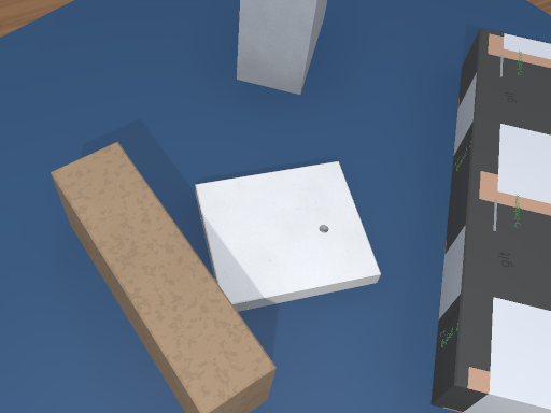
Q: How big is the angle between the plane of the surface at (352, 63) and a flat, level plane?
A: 0 deg
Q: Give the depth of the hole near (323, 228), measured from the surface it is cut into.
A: 0.6 cm
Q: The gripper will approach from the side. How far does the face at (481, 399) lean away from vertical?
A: 0 deg
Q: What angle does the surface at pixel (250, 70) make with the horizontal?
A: 90 deg
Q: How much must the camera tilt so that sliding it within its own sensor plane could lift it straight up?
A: 58 deg
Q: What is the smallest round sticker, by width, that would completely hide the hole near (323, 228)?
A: 0.5 cm
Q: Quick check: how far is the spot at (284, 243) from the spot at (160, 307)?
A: 7.8 cm
